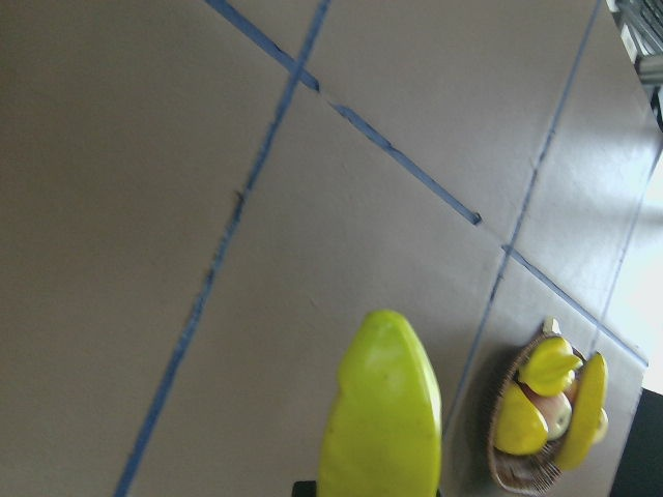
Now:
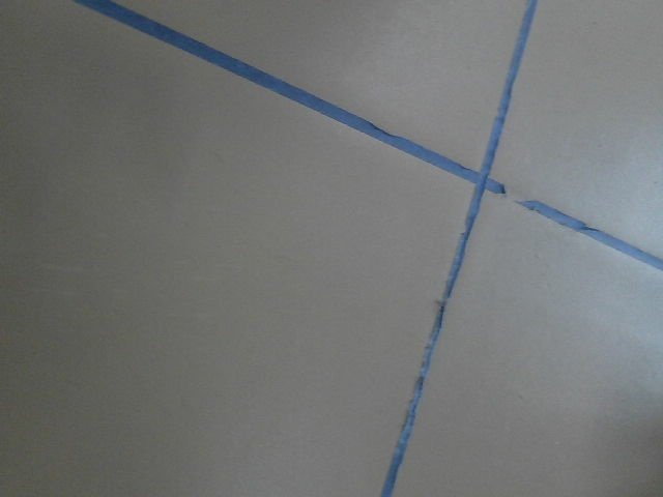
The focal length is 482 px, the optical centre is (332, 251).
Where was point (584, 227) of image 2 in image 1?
[389, 147]
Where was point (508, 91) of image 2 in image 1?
out of view
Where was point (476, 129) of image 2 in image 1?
[297, 14]
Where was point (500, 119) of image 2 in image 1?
[324, 11]
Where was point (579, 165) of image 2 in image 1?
[393, 82]
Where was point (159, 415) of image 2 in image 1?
out of view
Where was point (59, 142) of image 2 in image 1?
out of view
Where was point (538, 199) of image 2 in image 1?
[351, 106]
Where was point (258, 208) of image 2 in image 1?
out of view
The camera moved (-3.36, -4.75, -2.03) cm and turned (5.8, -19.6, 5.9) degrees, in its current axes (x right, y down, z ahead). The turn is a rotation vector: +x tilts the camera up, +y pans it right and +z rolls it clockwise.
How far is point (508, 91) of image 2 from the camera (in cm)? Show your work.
Match in image 1: out of view, so can't triangulate
Depth by eye ≈ 41.5 cm
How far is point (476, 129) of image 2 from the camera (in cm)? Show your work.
Match in image 1: (297, 14)
Lens distortion: small
Corrected for the turn = (297, 14) rotated by (-5.8, 19.6, -5.9) degrees = (441, 63)
Parallax in y = 63 − 129 = -66 px
Pixels from centre = 63 − 251 = -188 px
Depth = (focal length × move down − pixels from centre × move ahead) / parallax = (482 × (-4.75) − (-188) × (-2.03)) / (-66) = (-2289.5 − 381.64) / (-66) = -2671.14 / (-66) = 40.5 cm
